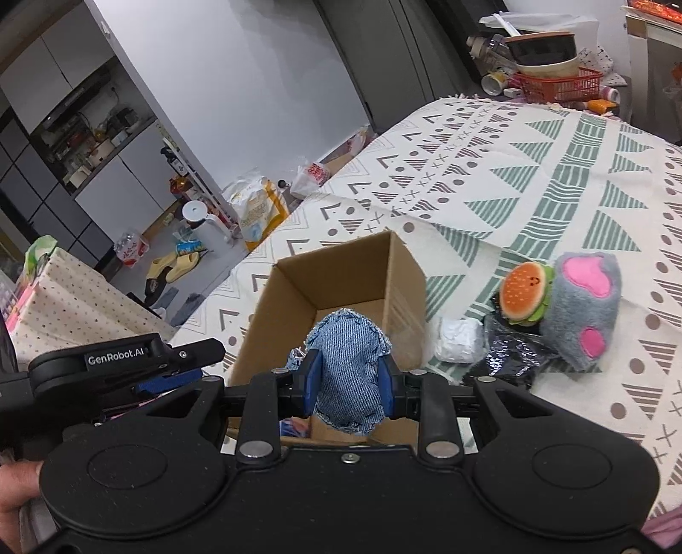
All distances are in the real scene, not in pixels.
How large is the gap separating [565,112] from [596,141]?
0.124 m

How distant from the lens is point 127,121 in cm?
180.2

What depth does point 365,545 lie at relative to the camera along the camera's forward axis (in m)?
0.034

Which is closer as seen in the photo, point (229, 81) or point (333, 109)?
point (229, 81)

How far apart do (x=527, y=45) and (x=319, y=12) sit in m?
1.246

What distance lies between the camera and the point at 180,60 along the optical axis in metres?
0.921

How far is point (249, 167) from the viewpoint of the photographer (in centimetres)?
133.2

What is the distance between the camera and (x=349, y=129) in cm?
157.9

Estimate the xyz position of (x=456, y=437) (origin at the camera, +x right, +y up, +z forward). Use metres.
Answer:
(0.023, -0.034, 0.060)

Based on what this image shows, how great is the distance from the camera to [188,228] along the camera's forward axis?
5.197ft

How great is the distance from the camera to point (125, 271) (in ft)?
6.582

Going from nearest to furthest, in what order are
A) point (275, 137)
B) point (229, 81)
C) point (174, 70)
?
point (174, 70) → point (229, 81) → point (275, 137)

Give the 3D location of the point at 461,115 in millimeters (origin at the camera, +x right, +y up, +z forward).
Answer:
(228, 337, 558)

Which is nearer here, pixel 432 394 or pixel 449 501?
pixel 449 501

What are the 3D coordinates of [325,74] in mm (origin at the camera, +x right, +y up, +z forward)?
(-121, 1036, 1356)

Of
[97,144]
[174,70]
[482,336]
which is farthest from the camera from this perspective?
[97,144]

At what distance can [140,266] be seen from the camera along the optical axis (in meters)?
1.911

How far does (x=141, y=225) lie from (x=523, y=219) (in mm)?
2551

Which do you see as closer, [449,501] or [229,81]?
[449,501]

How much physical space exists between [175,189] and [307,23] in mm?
1461

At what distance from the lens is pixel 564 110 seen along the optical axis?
0.450m

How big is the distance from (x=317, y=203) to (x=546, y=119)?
1.516 feet

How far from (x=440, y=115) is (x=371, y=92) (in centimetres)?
107.8
